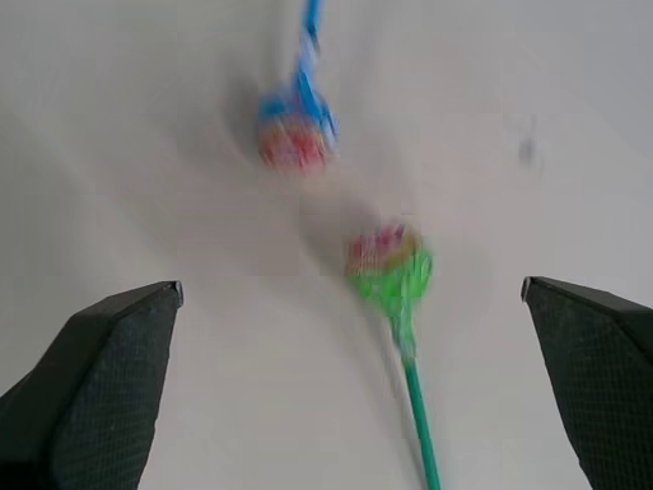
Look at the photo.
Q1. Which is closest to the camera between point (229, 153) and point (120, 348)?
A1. point (120, 348)

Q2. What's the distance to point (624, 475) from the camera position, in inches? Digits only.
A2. 2.7

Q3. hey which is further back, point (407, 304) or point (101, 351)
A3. point (407, 304)

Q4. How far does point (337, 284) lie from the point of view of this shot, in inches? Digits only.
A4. 6.5

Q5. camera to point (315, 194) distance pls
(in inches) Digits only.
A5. 6.4

